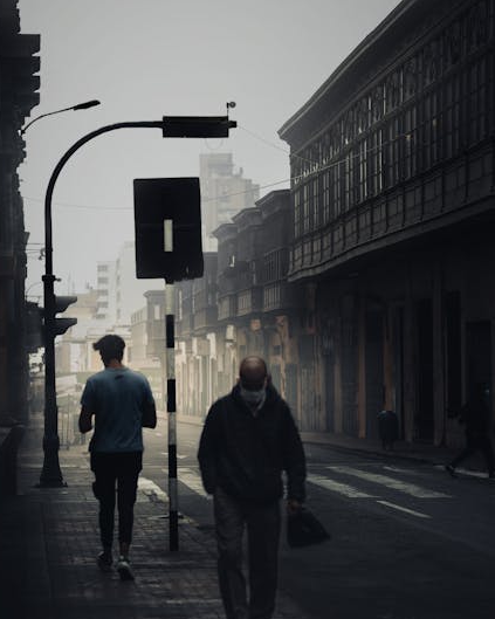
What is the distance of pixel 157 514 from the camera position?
1645 centimetres

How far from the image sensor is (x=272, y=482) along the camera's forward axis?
8105mm

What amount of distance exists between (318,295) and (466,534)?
117 ft

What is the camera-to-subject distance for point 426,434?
36.3 m

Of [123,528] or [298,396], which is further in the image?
[298,396]

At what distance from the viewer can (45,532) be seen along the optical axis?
14170mm

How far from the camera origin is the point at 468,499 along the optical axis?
1905 cm

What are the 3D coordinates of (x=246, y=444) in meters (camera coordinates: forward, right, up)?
(8.11, -0.01, -0.78)

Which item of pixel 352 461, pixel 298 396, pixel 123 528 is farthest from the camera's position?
pixel 298 396

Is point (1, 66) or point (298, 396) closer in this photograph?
point (1, 66)

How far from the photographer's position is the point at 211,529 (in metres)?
14.7

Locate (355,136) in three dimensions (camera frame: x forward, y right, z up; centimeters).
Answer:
(4093, 315, 507)

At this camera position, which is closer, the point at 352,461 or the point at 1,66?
the point at 1,66

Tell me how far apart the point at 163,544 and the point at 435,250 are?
2316cm

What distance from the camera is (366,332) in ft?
141

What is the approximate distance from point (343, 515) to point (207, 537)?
3199 millimetres

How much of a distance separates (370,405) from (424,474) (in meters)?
18.2

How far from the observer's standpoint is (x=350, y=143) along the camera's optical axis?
41.5m

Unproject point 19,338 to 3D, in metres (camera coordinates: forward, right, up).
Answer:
(49.41, -8.09, -1.04)

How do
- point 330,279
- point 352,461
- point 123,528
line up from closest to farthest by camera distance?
point 123,528
point 352,461
point 330,279

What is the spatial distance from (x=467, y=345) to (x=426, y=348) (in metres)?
3.69

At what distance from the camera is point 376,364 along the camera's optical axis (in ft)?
139

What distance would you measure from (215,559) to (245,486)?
395cm
